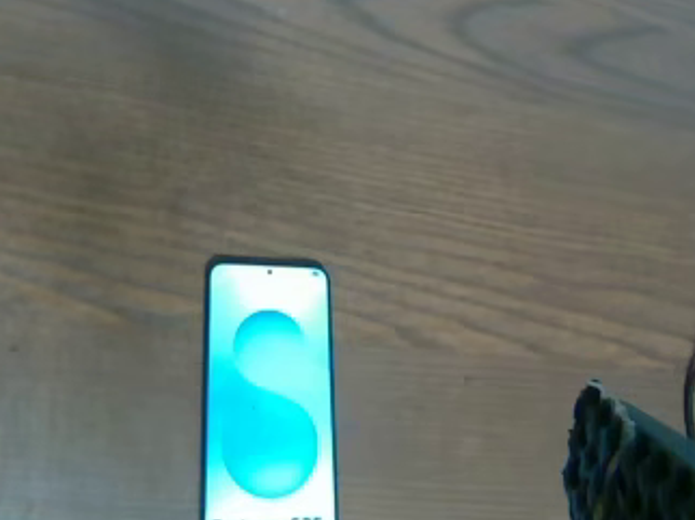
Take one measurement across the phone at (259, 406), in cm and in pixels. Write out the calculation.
Real size ≈ 7.5 cm
Endpoints: (203, 406), (333, 406)
Apparent size = 333 - 203 = 130 px
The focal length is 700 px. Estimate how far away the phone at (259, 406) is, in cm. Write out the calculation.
Distance = focal length · real size / apparent size = 700 · 7.5 / 130 = 40.4 cm
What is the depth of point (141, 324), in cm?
40.1
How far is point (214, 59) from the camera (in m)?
0.472
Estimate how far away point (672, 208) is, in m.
0.532
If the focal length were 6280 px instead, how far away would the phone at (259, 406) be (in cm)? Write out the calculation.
Distance = focal length · real size / apparent size = 6280 · 7.5 / 130 = 362.3 cm
